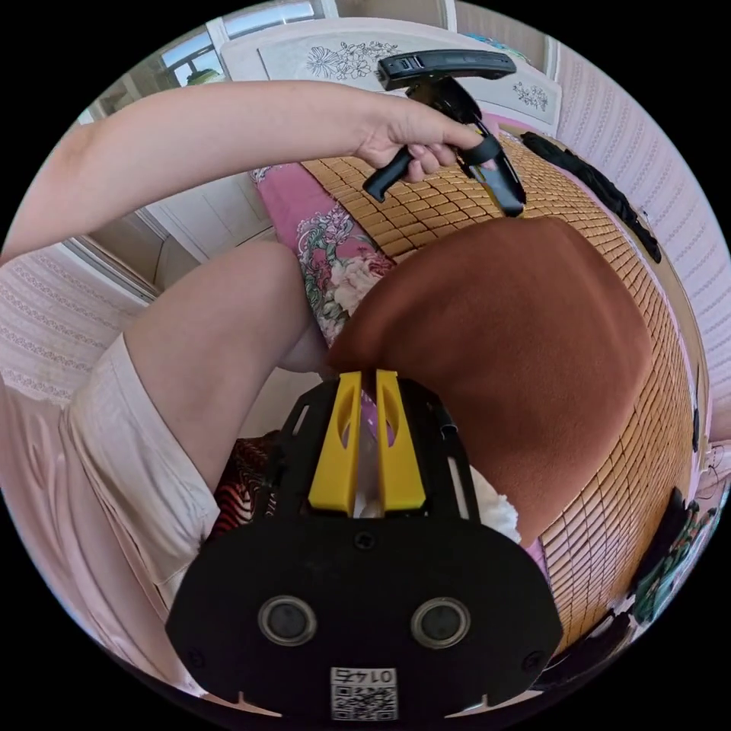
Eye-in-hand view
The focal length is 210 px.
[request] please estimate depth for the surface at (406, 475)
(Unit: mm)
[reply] It's roughly 65 mm from the lens.
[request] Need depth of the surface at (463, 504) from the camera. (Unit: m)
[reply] 0.056 m.
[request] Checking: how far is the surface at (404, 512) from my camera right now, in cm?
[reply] 5.7 cm.
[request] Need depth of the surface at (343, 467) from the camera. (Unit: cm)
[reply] The camera is 6.8 cm from the surface at (343, 467).
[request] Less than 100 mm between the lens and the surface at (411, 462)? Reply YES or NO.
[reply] YES
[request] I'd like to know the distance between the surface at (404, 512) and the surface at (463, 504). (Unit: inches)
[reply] I'd say 0.8 in.
